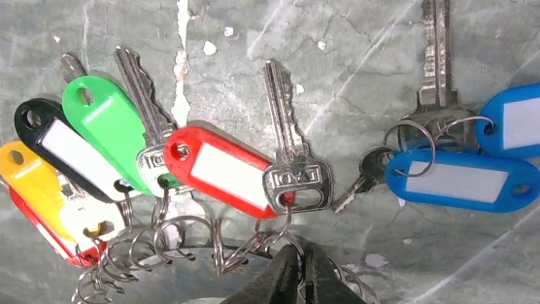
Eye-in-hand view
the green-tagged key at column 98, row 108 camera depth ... 133 mm
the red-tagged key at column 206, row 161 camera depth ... 137 mm
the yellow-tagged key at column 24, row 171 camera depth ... 152 mm
